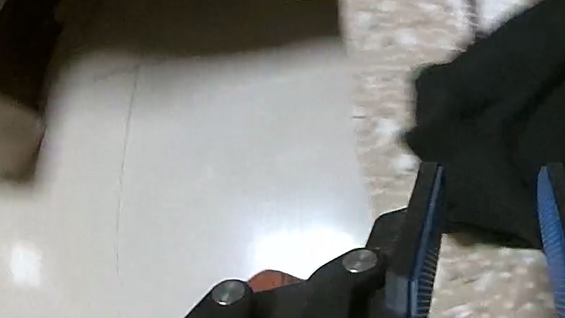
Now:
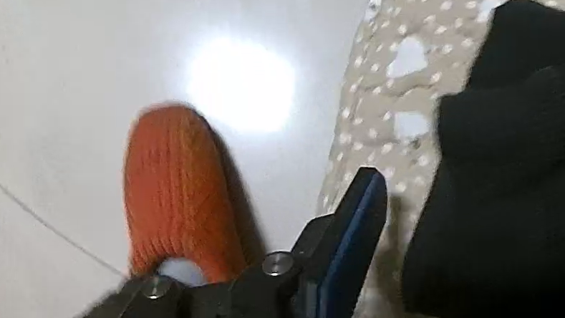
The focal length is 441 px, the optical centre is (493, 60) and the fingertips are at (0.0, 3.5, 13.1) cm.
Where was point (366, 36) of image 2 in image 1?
[359, 135]
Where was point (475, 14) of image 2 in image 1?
[407, 88]
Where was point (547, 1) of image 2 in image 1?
[438, 60]
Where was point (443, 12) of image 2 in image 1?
[392, 96]
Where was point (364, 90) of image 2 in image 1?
[372, 161]
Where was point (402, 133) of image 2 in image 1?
[400, 169]
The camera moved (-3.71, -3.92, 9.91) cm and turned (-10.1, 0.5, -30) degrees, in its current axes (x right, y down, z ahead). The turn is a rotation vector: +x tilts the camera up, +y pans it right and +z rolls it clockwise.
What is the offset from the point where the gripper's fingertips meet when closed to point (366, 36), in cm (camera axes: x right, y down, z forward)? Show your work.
In image 1: (359, 135)
Lens distortion: small
With the camera's turn undone = (359, 135) rotated by (10.1, -0.5, 30) degrees = (355, -18)
Parallax in y = -18 - 36 = -54 px
Pixels from centre = -18 - 60 = -78 px
Depth = (focal length * move down - pixels from centre * move ahead) / parallax = (441 * (-3.92) - (-78) * 9.91) / (-54) = (-1728.72 - (-772.98)) / (-54) = -955.74 / (-54) = 17.7 cm
Right of the camera ≈ -5.3 cm
Down from the camera ≈ -1.0 cm
Offset = (right, down, depth) - fingertips = (-5.3, -1.0, 17.7) - (0.0, 3.5, 13.1) = (-5.3, -4.5, 4.6) cm
Between the fingers? no
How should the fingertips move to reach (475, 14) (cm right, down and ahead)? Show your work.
In image 1: (407, 88)
Lens distortion: small
With the camera's turn undone = (407, 88) rotated by (10.1, -0.5, 30) degrees = (420, -35)
Parallax in x = 420 - 475 = -55 px
Pixels from centre = 420 - 493 = -73 px
Depth = (focal length * move right - pixels from centre * move ahead) / parallax = (441 * (-3.71) - (-73) * 9.91) / (-55) = (-1636.11 - (-723.43)) / (-55) = -912.68 / (-55) = 16.6 cm
Right of the camera = (x - centre x) * depth / focal length = (475 - 493) * 16.6 / 441 = -0.7 cm
Down from the camera = (y - centre y) * depth / focal length = (14 - 60) * 16.6 / 441 = -1.7 cm
Offset = (right, down, depth) - fingertips = (-0.7, -1.7, 16.6) - (0.0, 3.5, 13.1) = (-0.7, -5.2, 3.5) cm
Between the fingers? no
